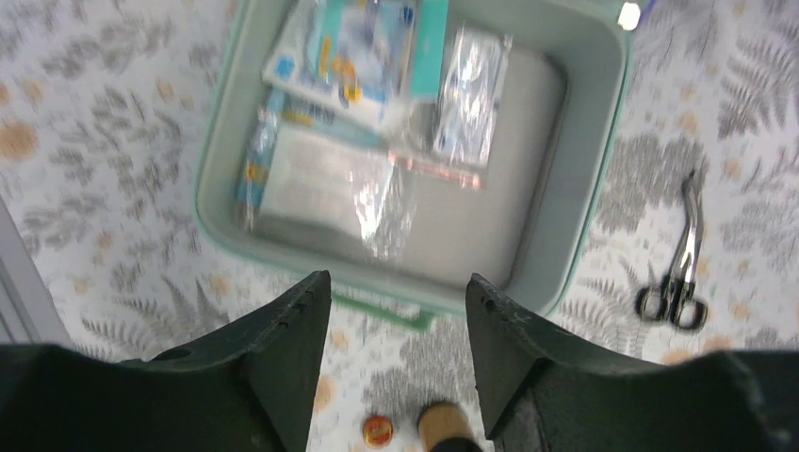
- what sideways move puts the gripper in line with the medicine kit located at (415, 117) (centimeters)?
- About 1.2cm right.
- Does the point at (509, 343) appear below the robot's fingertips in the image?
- Yes.
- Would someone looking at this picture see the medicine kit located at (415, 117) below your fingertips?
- No.
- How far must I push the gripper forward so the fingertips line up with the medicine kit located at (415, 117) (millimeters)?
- Roughly 185mm.
